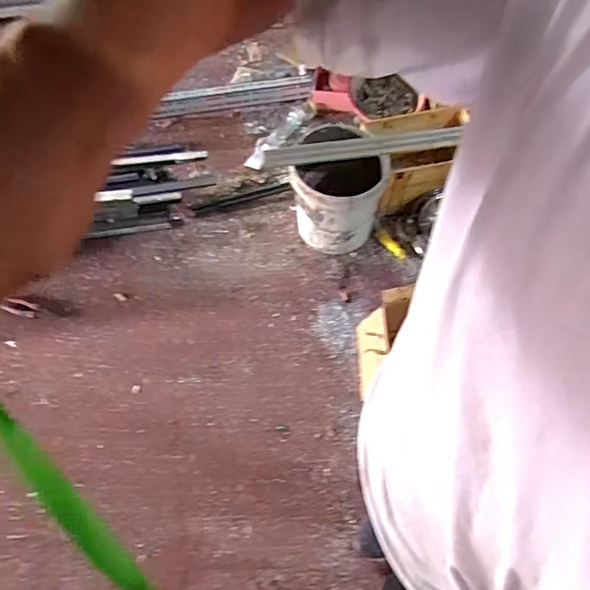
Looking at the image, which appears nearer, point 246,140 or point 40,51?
point 40,51

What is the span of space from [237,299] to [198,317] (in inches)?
5.29

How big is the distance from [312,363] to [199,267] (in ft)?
1.649

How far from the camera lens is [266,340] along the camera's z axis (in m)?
1.593

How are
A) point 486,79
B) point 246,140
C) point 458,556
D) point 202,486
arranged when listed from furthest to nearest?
point 246,140 → point 202,486 → point 458,556 → point 486,79

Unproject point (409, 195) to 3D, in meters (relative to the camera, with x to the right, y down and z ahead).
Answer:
(0.380, -0.328, 1.721)

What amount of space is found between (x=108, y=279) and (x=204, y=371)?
1.531 ft

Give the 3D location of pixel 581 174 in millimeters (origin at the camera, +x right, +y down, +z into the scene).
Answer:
(121, -51, 217)

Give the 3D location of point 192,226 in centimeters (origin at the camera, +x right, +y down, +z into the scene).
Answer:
(-35.4, -23.7, 179.8)

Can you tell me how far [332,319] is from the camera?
162.0 cm

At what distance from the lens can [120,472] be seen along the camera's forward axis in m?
1.402

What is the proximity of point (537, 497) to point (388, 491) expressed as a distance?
22.1cm

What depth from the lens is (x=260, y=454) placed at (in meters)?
1.431

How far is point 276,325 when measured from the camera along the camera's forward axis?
1.614 m

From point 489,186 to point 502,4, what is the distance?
88 mm

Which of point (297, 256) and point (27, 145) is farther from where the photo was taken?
point (297, 256)

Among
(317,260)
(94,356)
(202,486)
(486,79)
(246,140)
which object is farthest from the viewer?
(246,140)

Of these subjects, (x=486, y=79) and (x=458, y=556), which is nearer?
(x=486, y=79)

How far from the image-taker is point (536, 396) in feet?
0.857

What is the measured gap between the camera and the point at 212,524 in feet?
4.376

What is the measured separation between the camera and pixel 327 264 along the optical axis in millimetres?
1726

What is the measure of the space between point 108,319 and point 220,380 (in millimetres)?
420

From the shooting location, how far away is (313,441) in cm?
144.2
